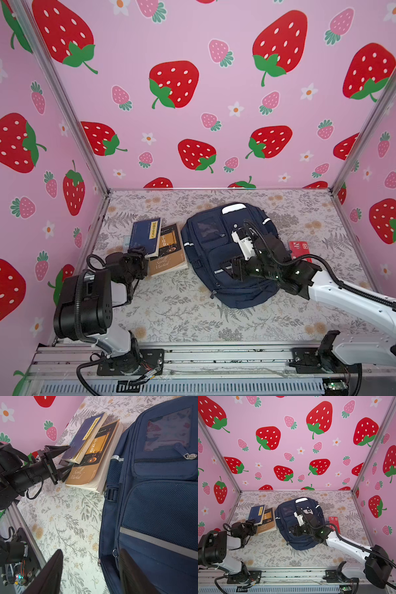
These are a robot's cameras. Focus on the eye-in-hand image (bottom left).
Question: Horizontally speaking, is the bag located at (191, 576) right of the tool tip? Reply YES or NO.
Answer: YES

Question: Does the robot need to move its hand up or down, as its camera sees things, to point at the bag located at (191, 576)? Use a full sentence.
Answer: The gripper, to aim squarely at the bag located at (191, 576), must move in the image down.

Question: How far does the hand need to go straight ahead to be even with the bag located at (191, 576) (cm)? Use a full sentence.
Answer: The along-axis distance from the fingertips to the bag located at (191, 576) works out to 1.7 cm.

